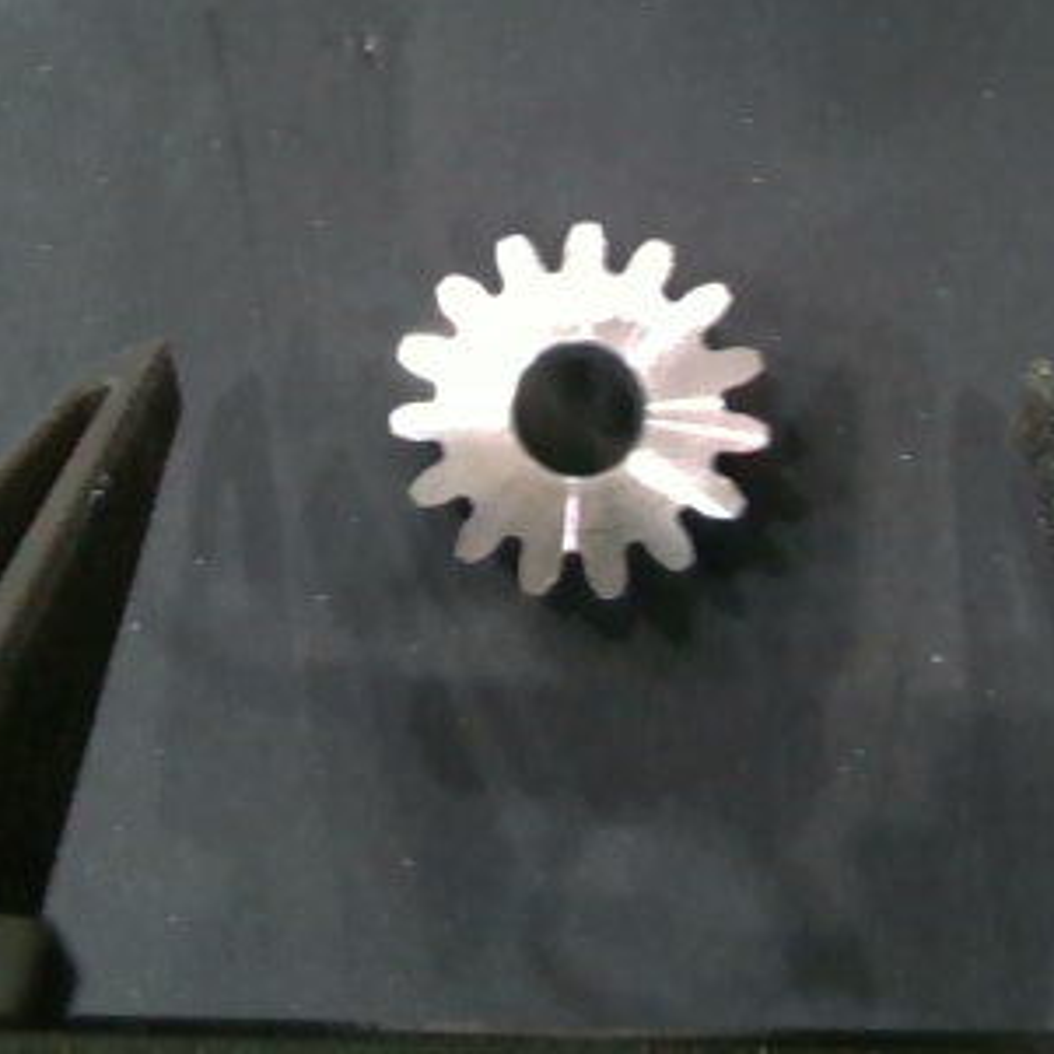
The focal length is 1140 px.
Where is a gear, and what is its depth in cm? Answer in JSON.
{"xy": [583, 330], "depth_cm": 12.9}
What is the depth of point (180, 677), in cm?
15.5
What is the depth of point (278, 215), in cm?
15.5
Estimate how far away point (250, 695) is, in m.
0.155
